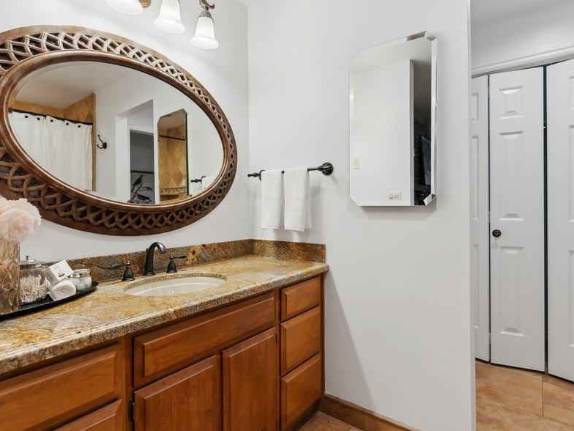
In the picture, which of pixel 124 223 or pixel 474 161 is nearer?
pixel 124 223

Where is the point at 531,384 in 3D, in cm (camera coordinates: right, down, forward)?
(158, 109, 221)

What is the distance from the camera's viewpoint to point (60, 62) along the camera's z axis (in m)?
1.37

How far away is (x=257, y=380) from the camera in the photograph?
144cm

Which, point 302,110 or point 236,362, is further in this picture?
point 302,110

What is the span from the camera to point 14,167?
1217 millimetres

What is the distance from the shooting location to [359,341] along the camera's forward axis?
1837 mm

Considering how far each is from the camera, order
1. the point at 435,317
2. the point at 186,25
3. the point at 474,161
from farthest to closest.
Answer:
the point at 474,161
the point at 186,25
the point at 435,317

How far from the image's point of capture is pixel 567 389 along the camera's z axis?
215cm

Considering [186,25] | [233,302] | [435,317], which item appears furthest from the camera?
[186,25]

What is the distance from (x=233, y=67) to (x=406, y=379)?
6.79 ft

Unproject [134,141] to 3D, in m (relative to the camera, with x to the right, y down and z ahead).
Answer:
(-0.75, -0.36, 1.64)

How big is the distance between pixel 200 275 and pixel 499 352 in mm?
2211

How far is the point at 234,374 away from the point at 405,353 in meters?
0.88

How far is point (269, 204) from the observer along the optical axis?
80.5 inches

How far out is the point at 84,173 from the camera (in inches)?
56.2

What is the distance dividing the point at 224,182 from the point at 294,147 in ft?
1.58

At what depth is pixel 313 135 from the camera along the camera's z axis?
1.99 meters

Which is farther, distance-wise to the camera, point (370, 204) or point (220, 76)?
point (220, 76)

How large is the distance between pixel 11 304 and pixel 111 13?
1.33 metres

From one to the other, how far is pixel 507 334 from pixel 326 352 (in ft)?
4.67

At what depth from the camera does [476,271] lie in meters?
2.56

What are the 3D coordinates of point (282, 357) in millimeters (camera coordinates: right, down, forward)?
(-24, 667, 1592)
